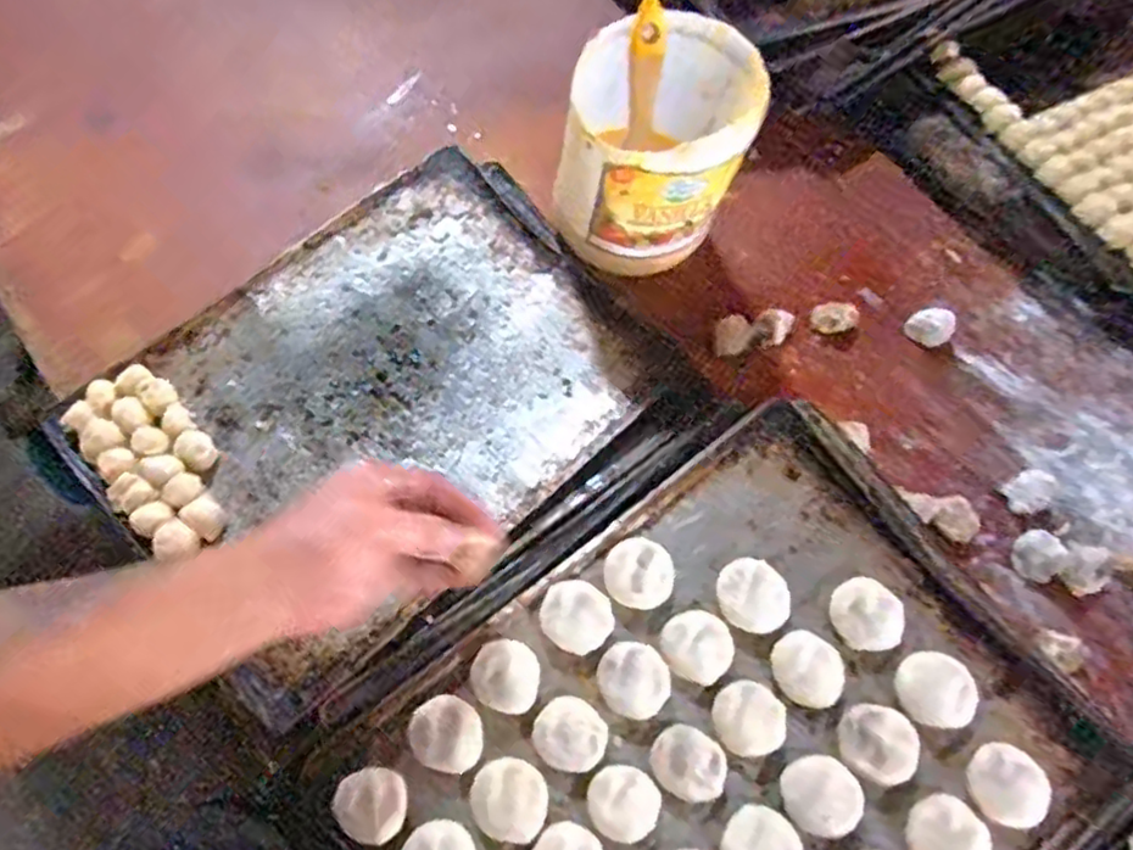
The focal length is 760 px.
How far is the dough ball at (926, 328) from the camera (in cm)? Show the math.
Edges: (902, 327), (957, 327)
Real span ≈ 5.0 cm
Span in the image = 957 - 902 = 55 px
Depth = focal length · real span / span in the image = 760 · 5.0 / 55 = 69.1 cm
